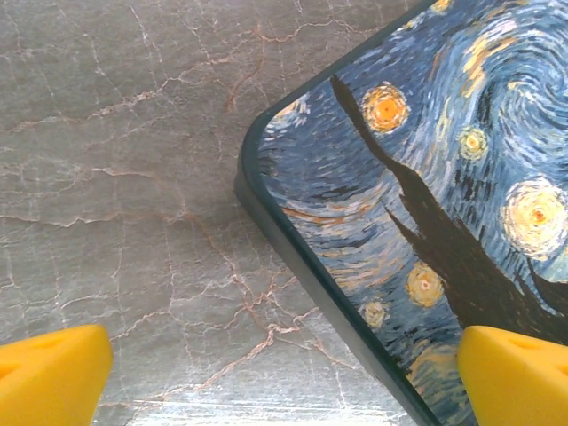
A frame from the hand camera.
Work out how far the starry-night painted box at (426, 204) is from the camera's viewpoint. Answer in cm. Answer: 9 centimeters
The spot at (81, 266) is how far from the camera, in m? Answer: 0.14 meters
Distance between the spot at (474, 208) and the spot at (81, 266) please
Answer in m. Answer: 0.15 meters
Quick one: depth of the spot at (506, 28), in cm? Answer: 10 centimeters
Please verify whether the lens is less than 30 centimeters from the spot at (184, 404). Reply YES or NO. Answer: YES
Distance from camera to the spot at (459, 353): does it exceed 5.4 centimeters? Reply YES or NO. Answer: YES
